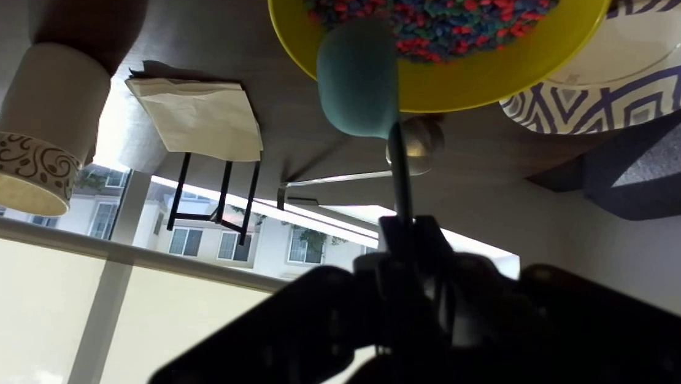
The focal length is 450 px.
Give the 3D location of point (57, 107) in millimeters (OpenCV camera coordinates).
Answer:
(-275, -82, 431)

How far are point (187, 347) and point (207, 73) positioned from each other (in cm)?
88.3

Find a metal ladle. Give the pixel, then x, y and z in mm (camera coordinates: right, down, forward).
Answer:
[421,145], at (85, -50, 480)

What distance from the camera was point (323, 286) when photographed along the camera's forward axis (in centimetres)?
11.5

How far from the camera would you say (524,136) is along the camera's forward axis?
0.51 meters

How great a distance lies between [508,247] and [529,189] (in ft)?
1.08

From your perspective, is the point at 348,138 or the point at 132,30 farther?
the point at 348,138

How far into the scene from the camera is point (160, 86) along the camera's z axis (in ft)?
1.62

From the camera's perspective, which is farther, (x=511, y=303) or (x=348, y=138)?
(x=348, y=138)

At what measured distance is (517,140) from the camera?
1.698ft

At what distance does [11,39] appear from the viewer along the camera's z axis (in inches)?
17.84

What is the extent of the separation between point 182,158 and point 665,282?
1547 mm

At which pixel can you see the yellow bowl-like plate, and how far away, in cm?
(461, 87), 33.5 cm

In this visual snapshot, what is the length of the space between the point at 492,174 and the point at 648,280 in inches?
49.75

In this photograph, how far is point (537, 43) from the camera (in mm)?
293

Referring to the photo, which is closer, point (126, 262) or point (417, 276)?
point (417, 276)

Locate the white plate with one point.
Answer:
(613,54)

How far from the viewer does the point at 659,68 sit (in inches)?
13.17

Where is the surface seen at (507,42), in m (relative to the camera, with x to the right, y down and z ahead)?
(0.113, -0.102, 0.307)

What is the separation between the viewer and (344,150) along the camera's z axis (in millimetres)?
597

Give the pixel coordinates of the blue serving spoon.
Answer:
(357,82)
